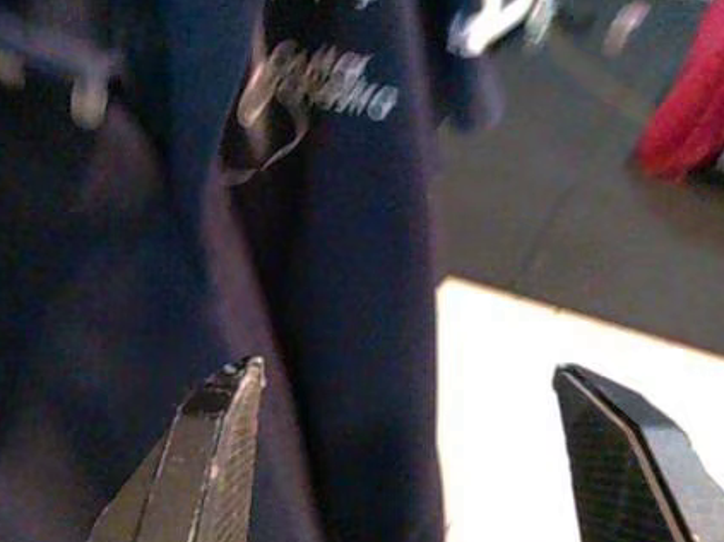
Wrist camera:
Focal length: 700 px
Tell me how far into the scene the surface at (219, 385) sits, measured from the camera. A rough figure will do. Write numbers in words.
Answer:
ten centimetres
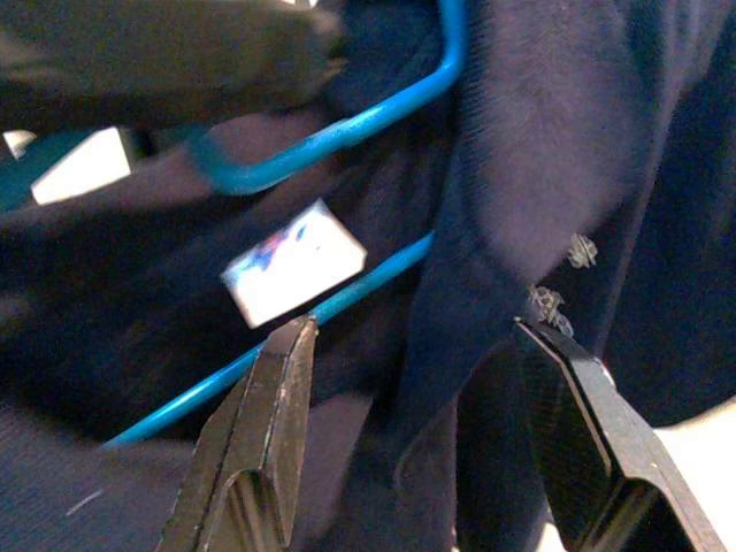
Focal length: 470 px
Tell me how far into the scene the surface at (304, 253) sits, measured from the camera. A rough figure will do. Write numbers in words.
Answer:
thirteen centimetres
